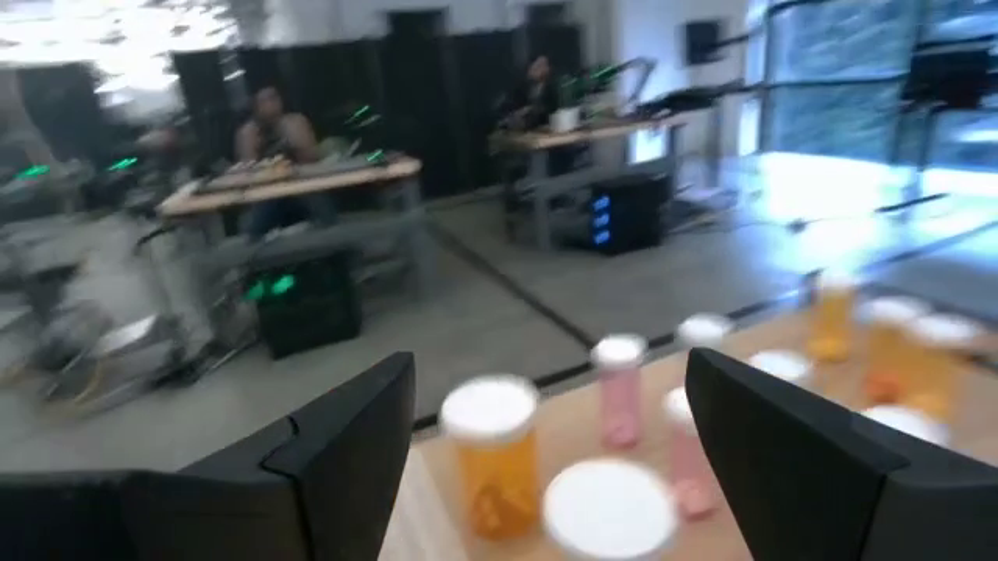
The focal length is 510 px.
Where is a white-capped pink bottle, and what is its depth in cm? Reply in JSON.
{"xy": [618, 352], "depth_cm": 27.7}
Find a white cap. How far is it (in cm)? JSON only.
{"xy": [612, 519], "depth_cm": 16.8}
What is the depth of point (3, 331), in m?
2.503
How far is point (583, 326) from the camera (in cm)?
247.5
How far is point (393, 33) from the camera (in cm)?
358.7
